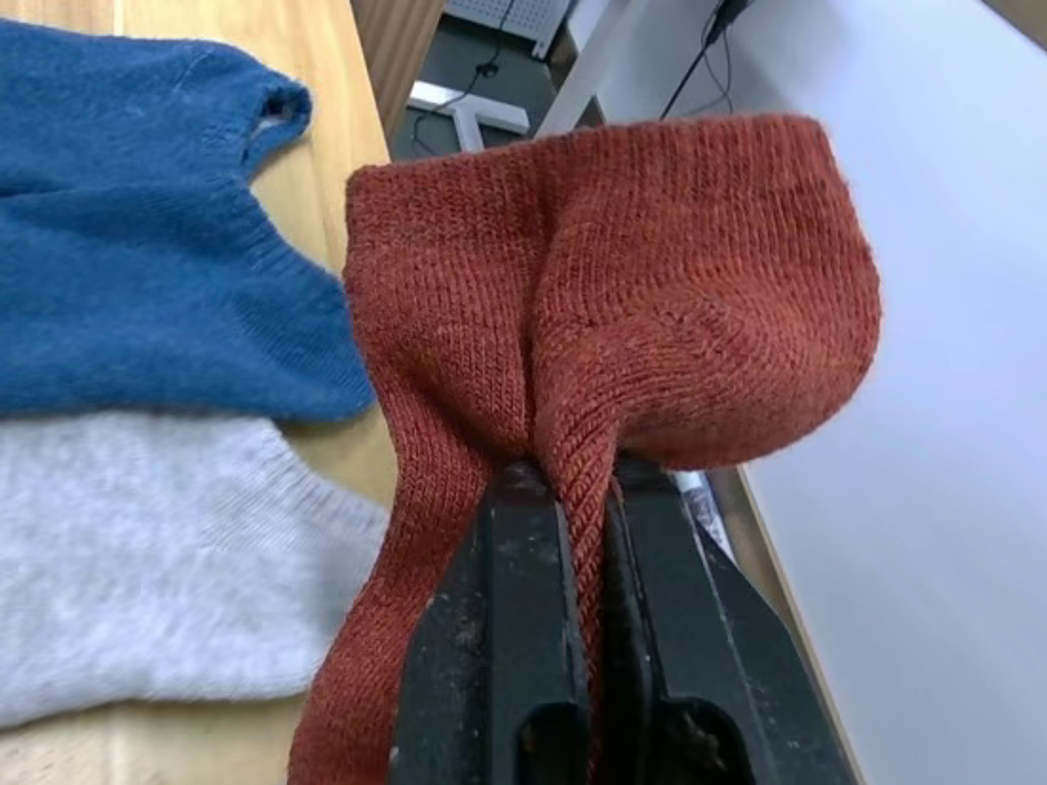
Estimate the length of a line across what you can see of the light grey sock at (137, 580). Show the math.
Real size ≈ 7.9 cm
Endpoints: (128, 413), (145, 698)
Apparent size = √((145 - 128)² + (698 - 413)²) = 286 px
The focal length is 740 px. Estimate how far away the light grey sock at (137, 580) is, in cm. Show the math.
Distance from the camera = focal length × real size / apparent size = 740 × 7.9 / 286 = 20.4 cm
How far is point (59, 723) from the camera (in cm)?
17.2
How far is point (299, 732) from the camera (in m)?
0.108
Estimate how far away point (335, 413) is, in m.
0.238
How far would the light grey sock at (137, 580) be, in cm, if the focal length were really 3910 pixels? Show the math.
Distance from the camera = focal length × real size / apparent size = 3910 × 7.9 / 286 = 108.0 cm
